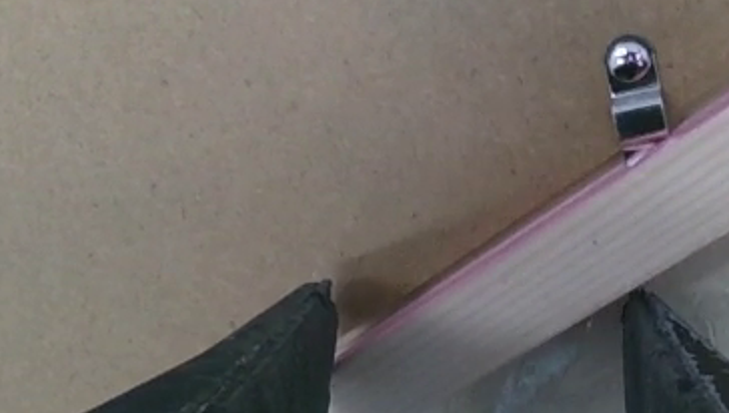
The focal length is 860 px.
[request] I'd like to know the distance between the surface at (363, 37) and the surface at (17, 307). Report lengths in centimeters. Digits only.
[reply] 9.5
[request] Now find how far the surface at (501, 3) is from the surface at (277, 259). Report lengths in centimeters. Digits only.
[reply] 6.1
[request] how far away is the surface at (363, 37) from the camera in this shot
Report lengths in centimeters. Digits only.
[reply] 13.9
